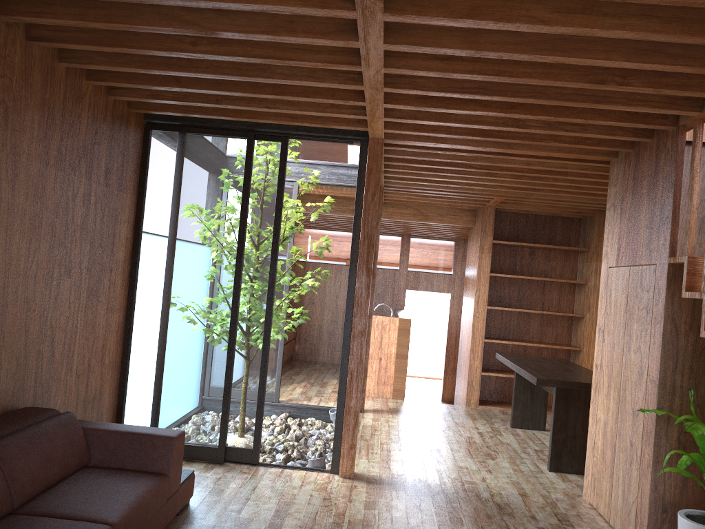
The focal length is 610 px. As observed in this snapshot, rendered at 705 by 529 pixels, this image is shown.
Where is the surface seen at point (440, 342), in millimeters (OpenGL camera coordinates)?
(1488, -1428, -11678)

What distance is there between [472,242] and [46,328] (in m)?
5.33

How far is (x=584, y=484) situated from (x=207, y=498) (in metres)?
2.48

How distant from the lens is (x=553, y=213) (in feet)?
23.7

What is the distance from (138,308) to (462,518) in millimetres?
2513

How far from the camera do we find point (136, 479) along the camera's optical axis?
284cm

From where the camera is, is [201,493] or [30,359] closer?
[30,359]

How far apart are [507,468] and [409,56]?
3.24 meters

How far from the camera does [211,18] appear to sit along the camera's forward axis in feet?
8.25

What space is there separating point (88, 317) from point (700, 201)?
13.3ft

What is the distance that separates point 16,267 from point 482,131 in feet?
8.96

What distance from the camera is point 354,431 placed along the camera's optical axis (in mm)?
4093

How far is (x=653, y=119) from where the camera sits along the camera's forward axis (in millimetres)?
3272

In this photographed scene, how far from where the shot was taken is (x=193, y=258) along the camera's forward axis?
4196 millimetres

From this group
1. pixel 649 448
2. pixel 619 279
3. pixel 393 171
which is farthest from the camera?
pixel 393 171

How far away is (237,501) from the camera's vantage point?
11.5ft

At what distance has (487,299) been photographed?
6.98 m

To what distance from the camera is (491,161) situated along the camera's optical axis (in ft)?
15.1

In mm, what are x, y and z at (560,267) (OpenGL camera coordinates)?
(2386, 5, -7345)

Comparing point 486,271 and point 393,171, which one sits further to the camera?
point 486,271

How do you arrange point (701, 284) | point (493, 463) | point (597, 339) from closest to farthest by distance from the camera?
point (701, 284) → point (597, 339) → point (493, 463)

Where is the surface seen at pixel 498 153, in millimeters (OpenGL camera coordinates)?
(967, 809, -4332)

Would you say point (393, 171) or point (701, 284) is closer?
point (701, 284)
